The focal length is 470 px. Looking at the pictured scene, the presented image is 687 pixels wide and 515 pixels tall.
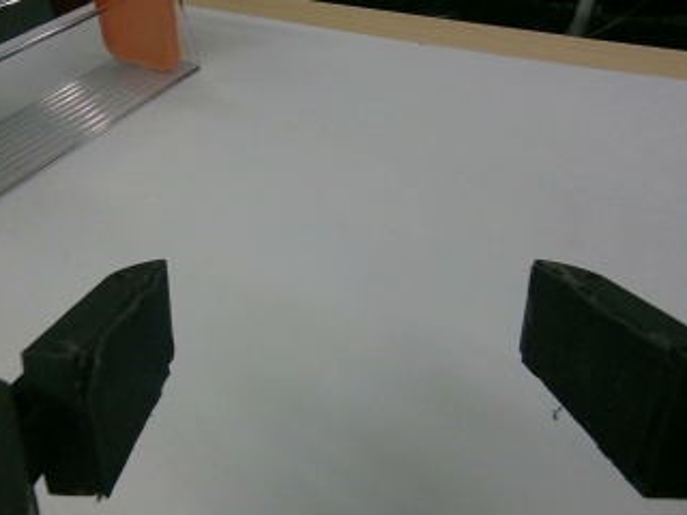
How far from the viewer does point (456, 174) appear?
0.877ft

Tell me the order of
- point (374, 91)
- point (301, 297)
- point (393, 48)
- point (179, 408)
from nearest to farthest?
point (179, 408)
point (301, 297)
point (374, 91)
point (393, 48)

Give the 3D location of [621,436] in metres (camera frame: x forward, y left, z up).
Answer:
(0.077, -0.043, -0.028)

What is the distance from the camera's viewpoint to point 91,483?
0.212 ft

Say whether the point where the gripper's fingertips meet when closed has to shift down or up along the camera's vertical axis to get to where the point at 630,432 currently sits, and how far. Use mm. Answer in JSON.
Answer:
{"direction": "down", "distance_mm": 20}

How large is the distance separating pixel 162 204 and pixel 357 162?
118 mm

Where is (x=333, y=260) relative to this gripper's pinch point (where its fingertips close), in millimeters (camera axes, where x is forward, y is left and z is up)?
(117, 5, 5)

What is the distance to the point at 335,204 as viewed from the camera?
257mm

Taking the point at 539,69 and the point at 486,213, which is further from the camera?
the point at 539,69

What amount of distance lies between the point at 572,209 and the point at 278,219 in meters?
0.15

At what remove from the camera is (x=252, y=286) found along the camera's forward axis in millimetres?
222

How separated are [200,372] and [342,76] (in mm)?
252

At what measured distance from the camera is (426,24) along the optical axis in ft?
1.47

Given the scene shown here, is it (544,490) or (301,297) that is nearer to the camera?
(544,490)

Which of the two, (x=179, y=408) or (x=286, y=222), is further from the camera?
(x=286, y=222)

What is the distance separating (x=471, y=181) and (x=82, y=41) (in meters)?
0.40

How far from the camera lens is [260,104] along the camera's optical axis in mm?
335

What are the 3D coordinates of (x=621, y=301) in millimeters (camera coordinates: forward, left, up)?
(81, -46, -7)

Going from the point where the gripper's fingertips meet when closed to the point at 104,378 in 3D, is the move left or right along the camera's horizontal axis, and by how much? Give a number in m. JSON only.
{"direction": "left", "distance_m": 0.034}

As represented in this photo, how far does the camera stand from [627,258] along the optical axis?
0.721 feet

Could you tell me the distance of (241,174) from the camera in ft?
0.92

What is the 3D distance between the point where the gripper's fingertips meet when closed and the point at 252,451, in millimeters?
93

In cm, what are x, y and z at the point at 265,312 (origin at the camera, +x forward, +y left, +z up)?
(21.2, 3.6, -2.5)

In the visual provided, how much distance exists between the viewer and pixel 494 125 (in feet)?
0.97

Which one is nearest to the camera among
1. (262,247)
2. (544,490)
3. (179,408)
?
(544,490)

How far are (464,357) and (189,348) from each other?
116mm

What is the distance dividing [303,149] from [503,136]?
12.1 centimetres
